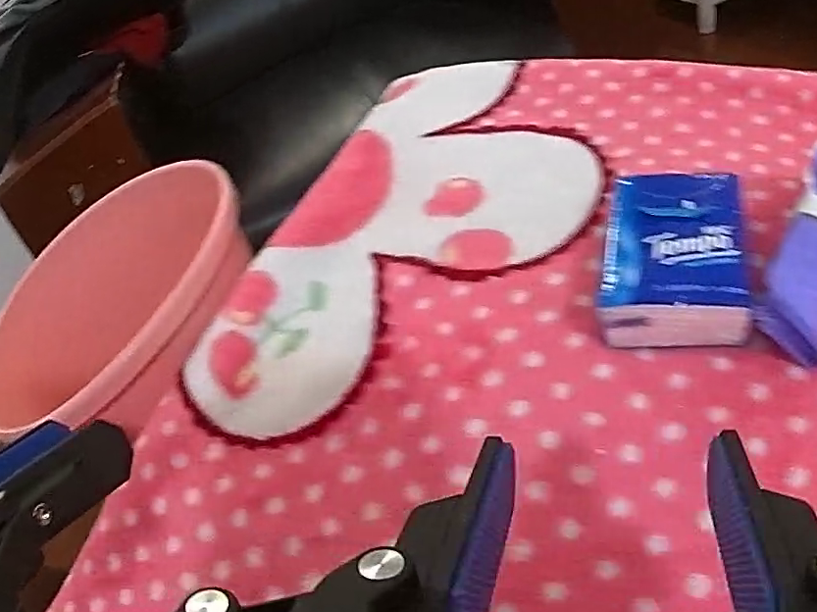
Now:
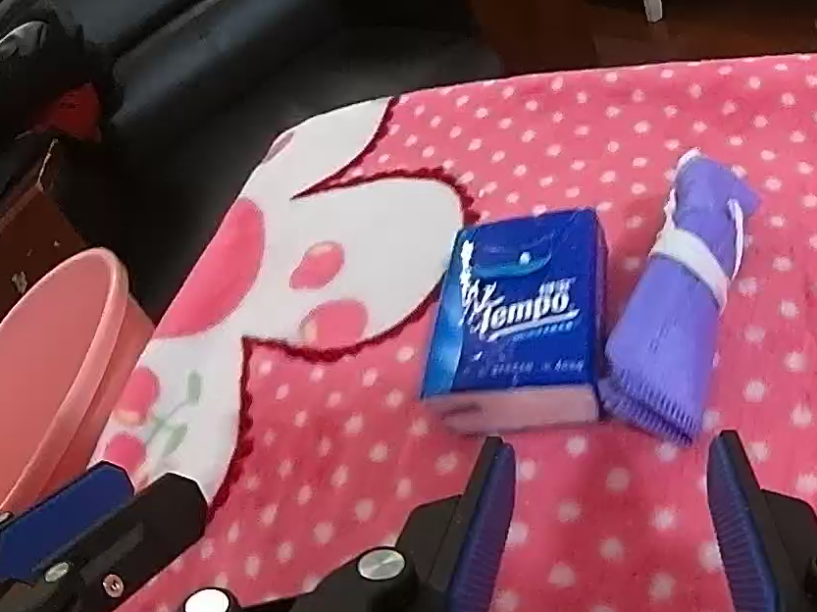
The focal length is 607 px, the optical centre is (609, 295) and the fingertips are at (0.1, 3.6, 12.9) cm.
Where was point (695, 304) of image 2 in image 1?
out of view
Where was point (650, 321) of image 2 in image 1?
[800, 264]
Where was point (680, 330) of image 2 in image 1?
out of view
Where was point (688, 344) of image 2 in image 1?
out of view
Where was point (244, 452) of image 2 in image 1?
[381, 355]
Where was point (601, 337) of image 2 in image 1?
[758, 272]
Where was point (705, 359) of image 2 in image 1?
out of view
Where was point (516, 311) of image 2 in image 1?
[686, 244]
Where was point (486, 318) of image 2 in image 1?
[660, 247]
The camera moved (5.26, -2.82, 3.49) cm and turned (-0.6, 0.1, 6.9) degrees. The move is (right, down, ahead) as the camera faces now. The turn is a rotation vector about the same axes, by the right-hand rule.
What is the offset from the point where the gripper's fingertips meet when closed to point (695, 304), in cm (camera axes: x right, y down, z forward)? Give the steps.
In image 1: out of view, so can't triangulate
Depth ≈ 17.3 cm
Right of the camera = (x - centre x) × depth / focal length = (695 - 609) × 17.3 / 607 = 2.5 cm
Down from the camera = (y - centre y) × depth / focal length = (304 - 295) × 17.3 / 607 = 0.3 cm
Offset = (right, down, depth) - fingertips = (2.5, 0.3, 17.3) - (0.1, 3.6, 12.9) = (2.4, -3.3, 4.4) cm
If I closed now, would that point be between the fingertips? no
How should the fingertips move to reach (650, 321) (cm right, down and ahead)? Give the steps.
In image 1: (800, 264)
Lens distortion: small
With the camera's turn undone = (800, 264) rotated by (0.6, -0.1, -6.9) degrees = (793, 235)
Disparity in x = 793 - 650 = 143 px
Pixels from centre = 793 - 609 = 184 px
Depth = (focal length × move right - pixels from centre × move ahead) / disparity = (607 × 5.26 - 184 × 3.49) / 143 = (3192.82 - 642.16) / 143 = 2550.66 / 143 = 17.8 cm
Right of the camera = (x - centre x) × depth / focal length = (650 - 609) × 17.8 / 607 = 1.2 cm
Down from the camera = (y - centre y) × depth / focal length = (321 - 295) × 17.8 / 607 = 0.8 cm
Offset = (right, down, depth) - fingertips = (1.2, 0.8, 17.8) - (0.1, 3.6, 12.9) = (1.1, -2.8, 4.9) cm
If I closed now, would that point be between the fingertips? no
